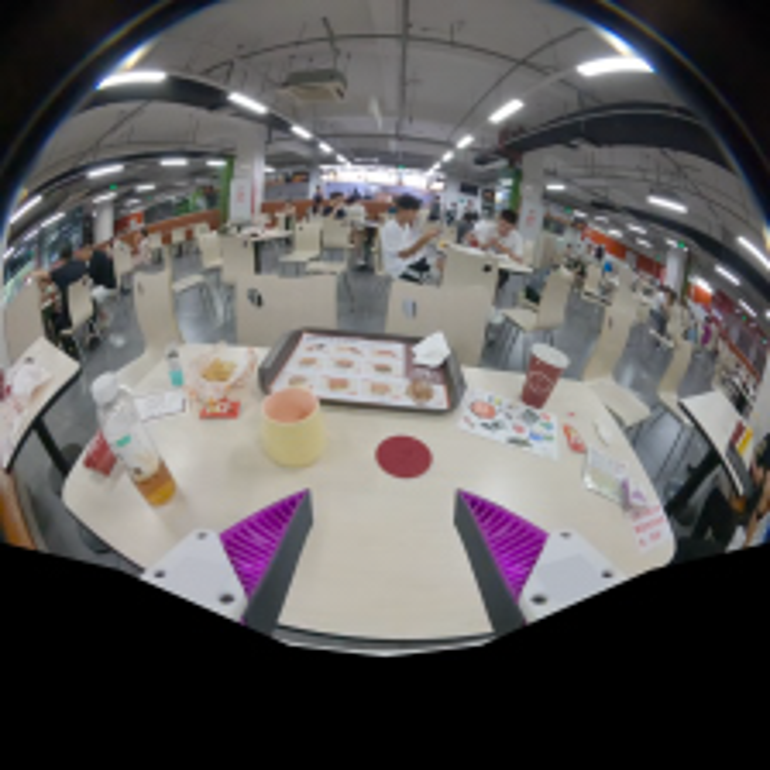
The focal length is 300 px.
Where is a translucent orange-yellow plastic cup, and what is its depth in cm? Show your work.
Pixel: (297, 427)
Edge pixels: (262, 426), (321, 426)
Size in the image = 321 - 262 = 59 px
True size: about 8.4 cm
Depth = focal length * true size / size in the image = 300 * 8.4 / 59 = 42.7 cm
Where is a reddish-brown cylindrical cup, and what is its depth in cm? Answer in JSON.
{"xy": [544, 372], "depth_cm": 55.9}
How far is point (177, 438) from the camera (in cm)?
43.8
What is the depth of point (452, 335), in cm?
97.6
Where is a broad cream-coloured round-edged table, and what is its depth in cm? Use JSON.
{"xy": [362, 551], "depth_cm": 33.1}
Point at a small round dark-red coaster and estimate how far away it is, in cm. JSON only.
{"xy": [403, 455], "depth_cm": 47.5}
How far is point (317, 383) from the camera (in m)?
0.609
